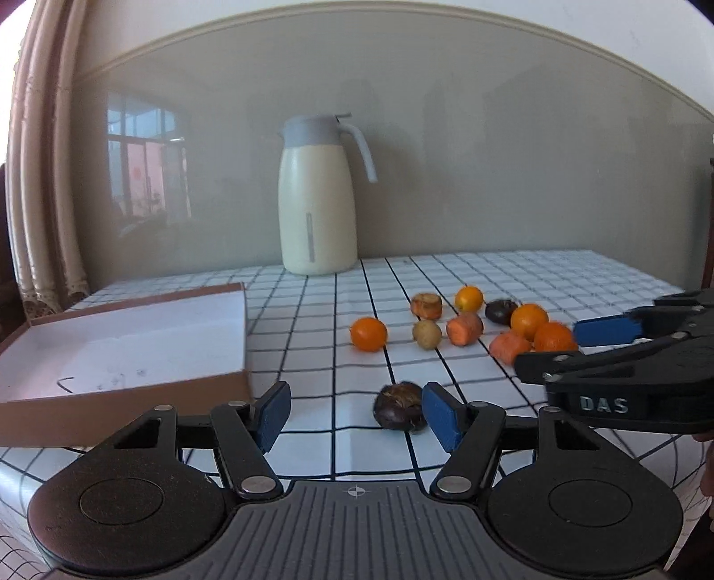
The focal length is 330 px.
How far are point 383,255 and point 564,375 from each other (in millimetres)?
571

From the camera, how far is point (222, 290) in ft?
1.24

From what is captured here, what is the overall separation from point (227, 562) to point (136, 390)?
0.600 feet

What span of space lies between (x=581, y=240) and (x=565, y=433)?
2.667 feet

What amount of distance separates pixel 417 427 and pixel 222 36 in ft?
2.60

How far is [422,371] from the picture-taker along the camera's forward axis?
276 mm

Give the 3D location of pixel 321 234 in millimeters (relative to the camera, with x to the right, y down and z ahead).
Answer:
(-58, -119, 533)

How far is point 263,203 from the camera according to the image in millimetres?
629

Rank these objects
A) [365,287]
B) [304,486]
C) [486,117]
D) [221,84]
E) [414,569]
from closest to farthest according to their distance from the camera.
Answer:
[414,569], [304,486], [365,287], [221,84], [486,117]

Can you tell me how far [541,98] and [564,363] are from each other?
74.2 centimetres

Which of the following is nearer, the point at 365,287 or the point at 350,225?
the point at 365,287

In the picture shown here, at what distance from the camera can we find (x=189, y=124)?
22.00 inches

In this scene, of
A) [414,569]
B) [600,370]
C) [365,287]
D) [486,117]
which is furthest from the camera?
[486,117]

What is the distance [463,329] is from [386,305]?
0.14 metres

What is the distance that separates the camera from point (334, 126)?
0.50 metres

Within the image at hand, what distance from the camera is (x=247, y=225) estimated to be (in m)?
0.64

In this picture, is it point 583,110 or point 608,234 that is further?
point 608,234

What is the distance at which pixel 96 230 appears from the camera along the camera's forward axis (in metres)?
0.61

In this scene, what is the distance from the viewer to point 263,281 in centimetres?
55.2

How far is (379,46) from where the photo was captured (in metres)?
0.53

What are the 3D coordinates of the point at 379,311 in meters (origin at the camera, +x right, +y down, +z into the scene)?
(0.027, 0.004, 0.405)

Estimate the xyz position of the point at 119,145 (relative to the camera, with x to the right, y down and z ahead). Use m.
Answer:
(-0.545, -0.374, 0.553)

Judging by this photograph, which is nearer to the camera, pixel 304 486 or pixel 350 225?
pixel 304 486
